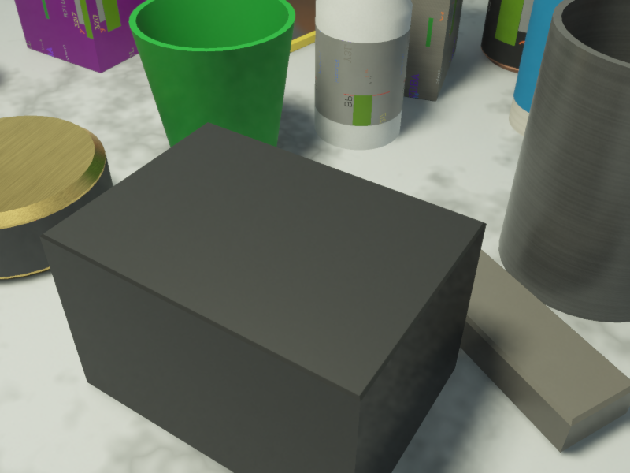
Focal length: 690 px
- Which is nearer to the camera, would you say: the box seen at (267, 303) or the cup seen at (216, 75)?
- the box
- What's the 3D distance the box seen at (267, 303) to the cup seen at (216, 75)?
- 14.7 cm
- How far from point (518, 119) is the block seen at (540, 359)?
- 18.4 cm
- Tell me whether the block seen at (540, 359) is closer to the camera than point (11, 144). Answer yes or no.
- yes
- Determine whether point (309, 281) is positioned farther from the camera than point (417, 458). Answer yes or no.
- no
